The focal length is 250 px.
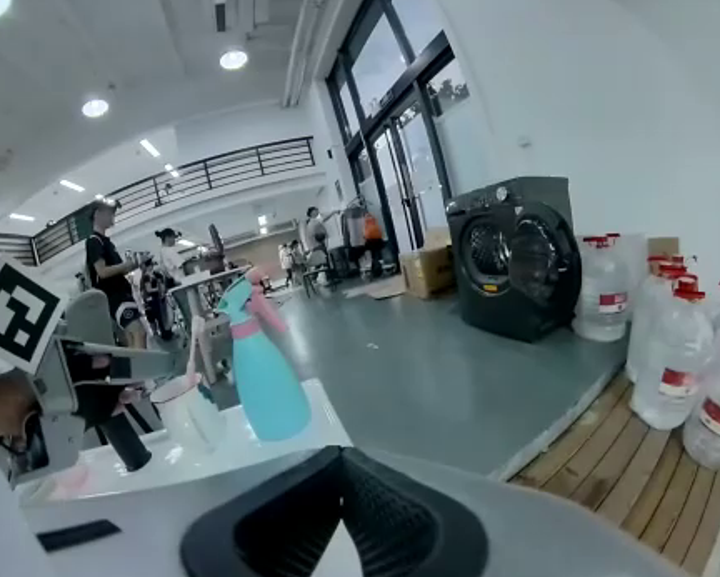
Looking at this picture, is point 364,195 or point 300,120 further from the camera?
point 300,120

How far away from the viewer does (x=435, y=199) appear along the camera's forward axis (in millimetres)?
3187

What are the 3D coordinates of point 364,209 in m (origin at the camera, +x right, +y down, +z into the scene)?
(0.082, -1.421, 4.482)

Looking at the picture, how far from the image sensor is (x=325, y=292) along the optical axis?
4.265 metres

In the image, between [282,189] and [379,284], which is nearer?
[379,284]

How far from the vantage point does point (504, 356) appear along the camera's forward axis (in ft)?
3.911

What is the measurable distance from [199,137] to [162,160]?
103.7cm

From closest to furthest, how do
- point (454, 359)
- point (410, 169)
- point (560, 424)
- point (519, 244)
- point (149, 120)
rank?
point (560, 424) → point (519, 244) → point (454, 359) → point (410, 169) → point (149, 120)

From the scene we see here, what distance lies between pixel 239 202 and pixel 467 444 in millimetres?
5999

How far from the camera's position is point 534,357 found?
1.106 metres

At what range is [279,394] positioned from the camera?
0.266m

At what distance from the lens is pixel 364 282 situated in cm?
431.2

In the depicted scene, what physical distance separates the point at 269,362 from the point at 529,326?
1381 mm

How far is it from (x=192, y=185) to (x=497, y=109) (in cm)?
583.5

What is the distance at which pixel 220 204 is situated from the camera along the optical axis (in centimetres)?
509.4

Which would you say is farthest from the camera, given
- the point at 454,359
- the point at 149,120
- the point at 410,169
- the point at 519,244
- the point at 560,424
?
the point at 149,120

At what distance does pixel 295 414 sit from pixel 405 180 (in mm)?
3811

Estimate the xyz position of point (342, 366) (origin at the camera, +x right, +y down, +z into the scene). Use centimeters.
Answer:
(-10.6, 48.0, 150.6)

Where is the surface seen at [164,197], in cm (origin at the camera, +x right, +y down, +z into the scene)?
(-438.9, -221.6, 473.2)

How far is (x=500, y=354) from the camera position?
1218 mm

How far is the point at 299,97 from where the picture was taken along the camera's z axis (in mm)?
5289

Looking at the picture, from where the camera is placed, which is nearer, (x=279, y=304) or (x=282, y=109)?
(x=279, y=304)

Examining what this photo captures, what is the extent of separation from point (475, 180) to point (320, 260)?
3000mm
